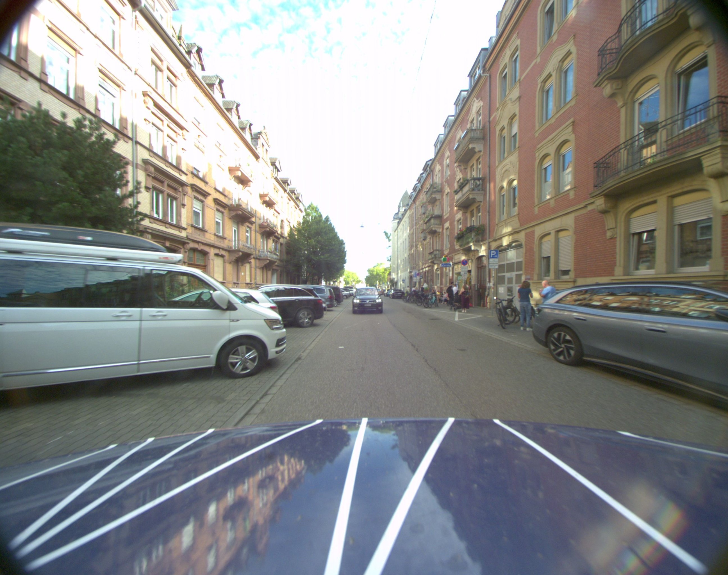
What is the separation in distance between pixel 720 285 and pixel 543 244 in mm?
6455

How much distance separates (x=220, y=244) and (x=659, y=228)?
24471 mm

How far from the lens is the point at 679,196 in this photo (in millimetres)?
6530

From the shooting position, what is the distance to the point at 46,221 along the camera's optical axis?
21.5 feet

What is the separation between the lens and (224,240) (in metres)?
21.6

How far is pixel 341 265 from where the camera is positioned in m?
38.4

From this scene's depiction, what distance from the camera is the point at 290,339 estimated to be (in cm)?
811

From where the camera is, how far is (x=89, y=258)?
3.62 metres

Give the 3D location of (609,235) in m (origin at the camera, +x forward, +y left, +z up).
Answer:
(8.39, -8.00, 1.79)

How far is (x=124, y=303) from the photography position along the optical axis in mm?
3554

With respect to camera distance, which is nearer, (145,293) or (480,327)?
(145,293)

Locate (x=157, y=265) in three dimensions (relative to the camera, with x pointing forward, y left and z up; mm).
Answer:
(3813, 3105, 367)

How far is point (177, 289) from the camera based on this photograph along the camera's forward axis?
3980mm

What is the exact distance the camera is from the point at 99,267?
346cm

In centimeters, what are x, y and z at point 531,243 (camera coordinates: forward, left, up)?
(1247, -809, 228)

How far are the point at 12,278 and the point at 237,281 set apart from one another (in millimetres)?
22675

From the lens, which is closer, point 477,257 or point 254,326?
point 254,326

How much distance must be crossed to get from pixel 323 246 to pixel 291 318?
96.5 feet

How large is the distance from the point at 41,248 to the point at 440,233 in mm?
27707

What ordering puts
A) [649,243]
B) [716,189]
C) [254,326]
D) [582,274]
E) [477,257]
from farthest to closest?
[477,257], [582,274], [649,243], [716,189], [254,326]

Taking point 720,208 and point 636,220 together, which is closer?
point 720,208

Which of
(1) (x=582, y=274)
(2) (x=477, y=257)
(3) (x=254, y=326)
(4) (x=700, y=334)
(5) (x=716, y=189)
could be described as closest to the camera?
(4) (x=700, y=334)

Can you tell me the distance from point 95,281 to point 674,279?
1226 cm
